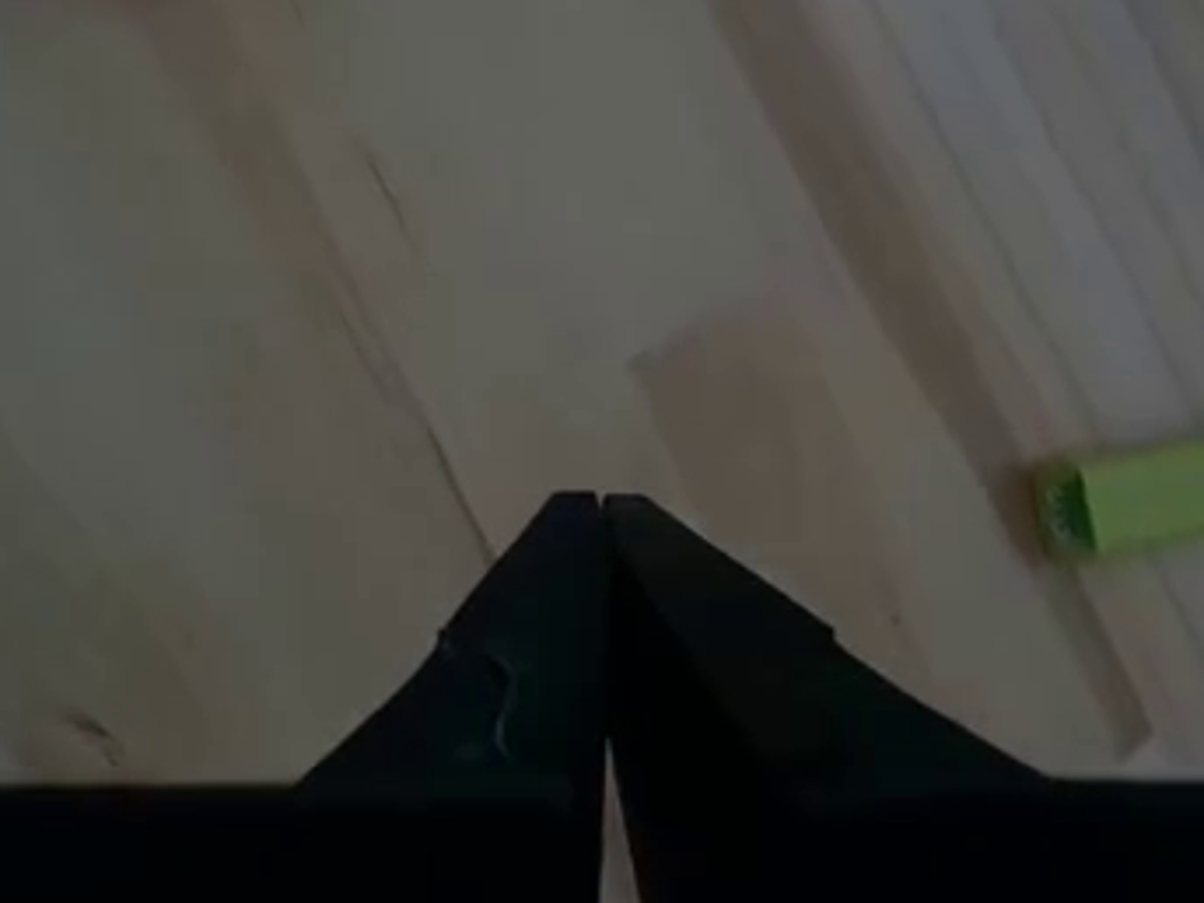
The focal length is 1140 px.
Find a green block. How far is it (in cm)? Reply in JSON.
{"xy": [1125, 502], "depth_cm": 27.6}
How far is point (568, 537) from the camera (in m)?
0.09
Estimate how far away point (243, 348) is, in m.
0.21
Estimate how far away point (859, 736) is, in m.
0.06
